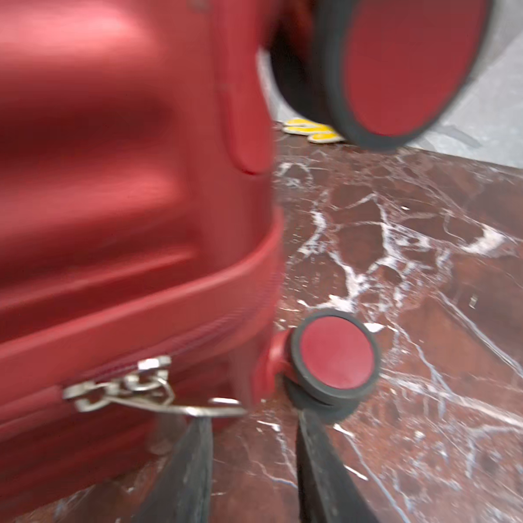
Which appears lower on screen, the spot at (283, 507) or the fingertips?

the spot at (283, 507)

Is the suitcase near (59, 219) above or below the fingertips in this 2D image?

above

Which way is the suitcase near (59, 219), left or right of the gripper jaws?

left

